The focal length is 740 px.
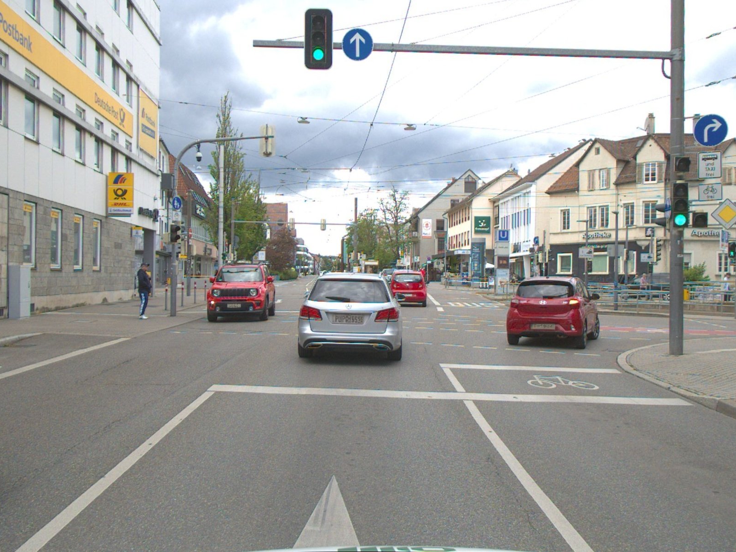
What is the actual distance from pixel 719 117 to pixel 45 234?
1948 cm

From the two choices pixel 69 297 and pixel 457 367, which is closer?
pixel 457 367

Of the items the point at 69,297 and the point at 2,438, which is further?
the point at 69,297

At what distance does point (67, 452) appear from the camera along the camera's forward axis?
20.3 feet

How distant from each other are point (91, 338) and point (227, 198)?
193 ft

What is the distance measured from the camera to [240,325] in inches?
816

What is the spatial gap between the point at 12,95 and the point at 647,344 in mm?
18045

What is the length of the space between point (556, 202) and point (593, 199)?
457 cm

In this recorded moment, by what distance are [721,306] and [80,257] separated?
27.7m

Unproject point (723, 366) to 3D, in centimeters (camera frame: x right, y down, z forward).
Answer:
(581, 141, 1221)

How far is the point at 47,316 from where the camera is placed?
2248 centimetres

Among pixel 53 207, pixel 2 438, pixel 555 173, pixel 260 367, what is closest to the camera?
pixel 2 438

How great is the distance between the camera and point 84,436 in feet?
22.0

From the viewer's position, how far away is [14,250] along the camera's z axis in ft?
69.6

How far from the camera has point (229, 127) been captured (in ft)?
246

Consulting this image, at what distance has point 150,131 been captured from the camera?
37.6 m

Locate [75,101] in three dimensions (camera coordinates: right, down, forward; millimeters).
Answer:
(-10416, -5926, 26259)

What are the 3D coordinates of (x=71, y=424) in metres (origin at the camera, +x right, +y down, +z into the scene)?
(-2.89, 1.38, 7.20)

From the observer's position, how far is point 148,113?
37085 mm

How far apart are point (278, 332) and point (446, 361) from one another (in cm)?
612

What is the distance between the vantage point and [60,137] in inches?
995

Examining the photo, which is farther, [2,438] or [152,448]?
[152,448]

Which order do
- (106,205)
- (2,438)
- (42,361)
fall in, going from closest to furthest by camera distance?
(2,438), (42,361), (106,205)
